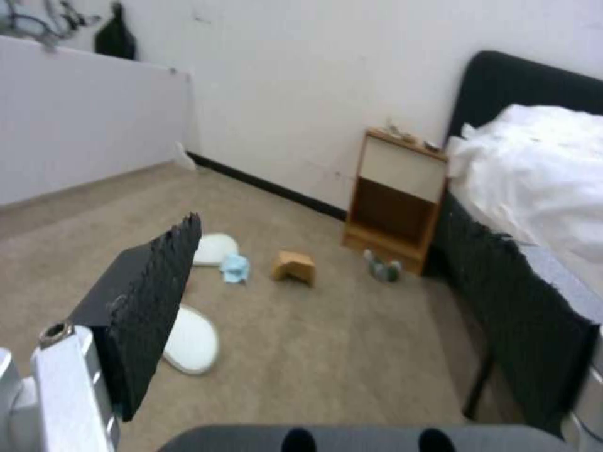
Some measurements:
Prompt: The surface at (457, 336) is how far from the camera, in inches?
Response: 43.2 in

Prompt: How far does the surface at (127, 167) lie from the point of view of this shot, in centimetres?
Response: 147.5 cm

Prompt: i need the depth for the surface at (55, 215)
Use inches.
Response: 42.0 in

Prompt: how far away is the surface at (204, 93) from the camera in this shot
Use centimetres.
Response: 184.4 cm

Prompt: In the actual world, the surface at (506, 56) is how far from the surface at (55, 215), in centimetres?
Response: 194.1 cm

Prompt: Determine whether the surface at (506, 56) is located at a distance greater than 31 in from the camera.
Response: Yes

